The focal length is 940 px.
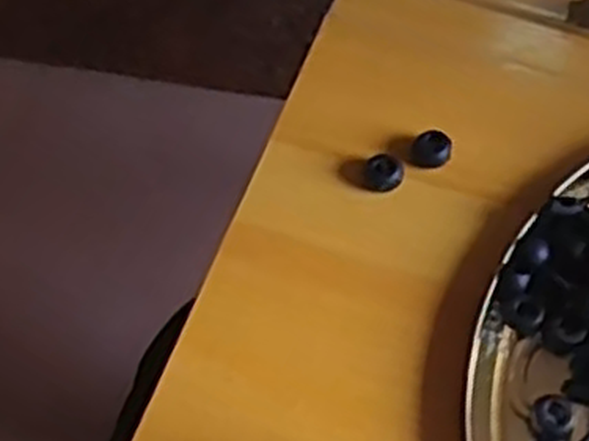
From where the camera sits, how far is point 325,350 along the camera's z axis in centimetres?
40.1

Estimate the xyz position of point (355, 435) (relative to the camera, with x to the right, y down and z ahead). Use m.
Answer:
(0.025, 0.087, 0.384)

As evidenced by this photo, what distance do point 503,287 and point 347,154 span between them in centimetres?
10.1

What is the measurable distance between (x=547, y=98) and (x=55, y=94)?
0.815m

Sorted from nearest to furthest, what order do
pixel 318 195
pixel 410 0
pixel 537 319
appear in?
pixel 537 319
pixel 318 195
pixel 410 0

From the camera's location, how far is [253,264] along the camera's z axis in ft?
1.377

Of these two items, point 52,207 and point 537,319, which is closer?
point 537,319

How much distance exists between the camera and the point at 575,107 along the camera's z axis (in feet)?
1.471

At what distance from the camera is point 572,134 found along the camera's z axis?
1.456 feet

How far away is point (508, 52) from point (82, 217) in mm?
844

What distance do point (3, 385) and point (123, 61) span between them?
0.502 meters

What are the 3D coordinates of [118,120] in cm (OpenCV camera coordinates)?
(-21.4, -12.4, 116.7)

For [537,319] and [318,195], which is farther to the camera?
[318,195]

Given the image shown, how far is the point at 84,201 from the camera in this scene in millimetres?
1207

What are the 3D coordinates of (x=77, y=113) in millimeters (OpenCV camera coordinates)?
(-261, -130, 1157)

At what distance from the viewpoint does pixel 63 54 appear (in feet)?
3.994

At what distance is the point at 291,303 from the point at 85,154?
32.28 inches

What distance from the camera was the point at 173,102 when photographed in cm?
116.4

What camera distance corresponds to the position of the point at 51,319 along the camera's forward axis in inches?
51.13

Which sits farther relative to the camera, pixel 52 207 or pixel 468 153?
pixel 52 207

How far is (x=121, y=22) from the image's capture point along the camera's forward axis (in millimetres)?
1198

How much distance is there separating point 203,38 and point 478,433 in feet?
2.974

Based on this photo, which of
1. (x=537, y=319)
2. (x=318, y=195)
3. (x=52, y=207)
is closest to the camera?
(x=537, y=319)
